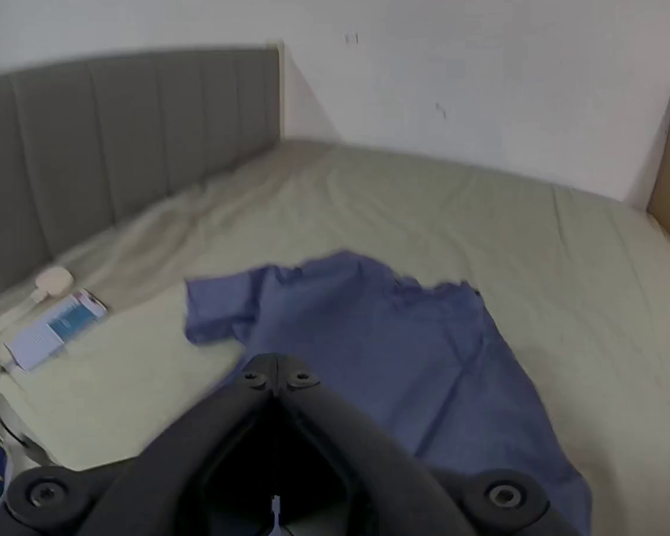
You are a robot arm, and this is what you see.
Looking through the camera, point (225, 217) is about 64.7 cm away.
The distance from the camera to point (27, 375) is 27.6 cm.
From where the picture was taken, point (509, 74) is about 90.4 cm away.
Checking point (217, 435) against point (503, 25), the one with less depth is point (217, 435).
